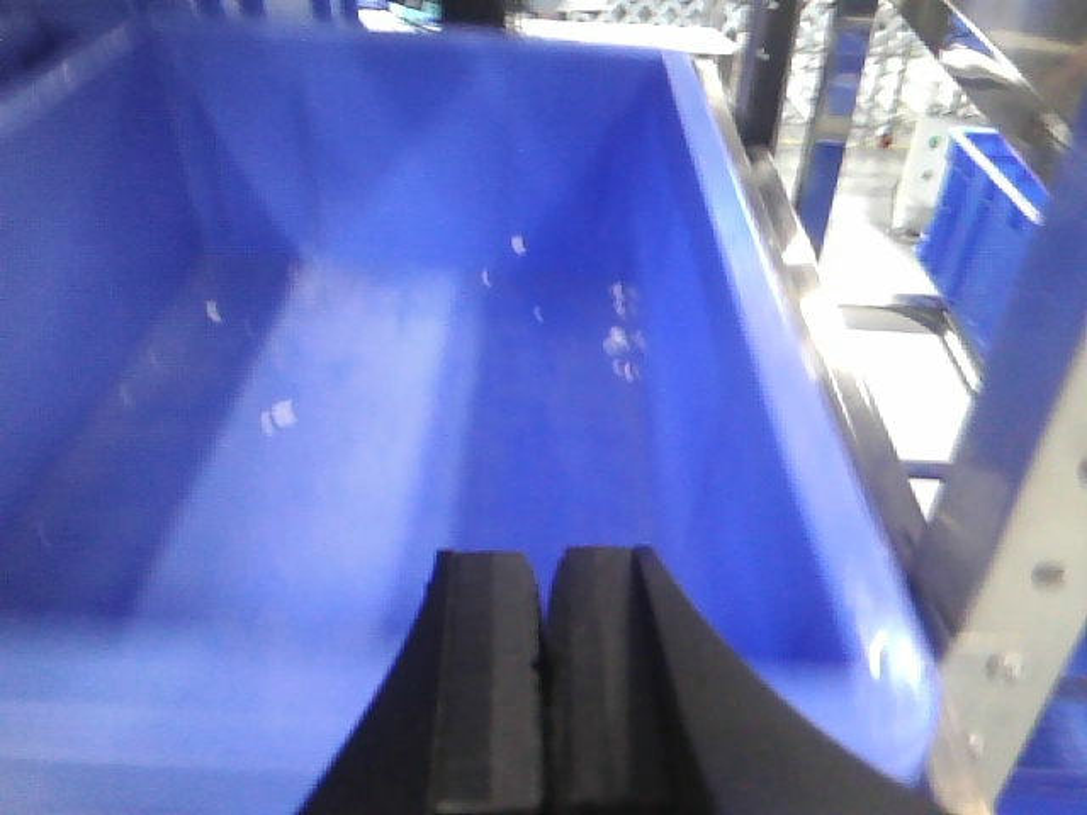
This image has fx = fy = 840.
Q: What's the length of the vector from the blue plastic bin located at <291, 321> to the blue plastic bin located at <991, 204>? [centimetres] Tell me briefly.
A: About 73.5 centimeters.
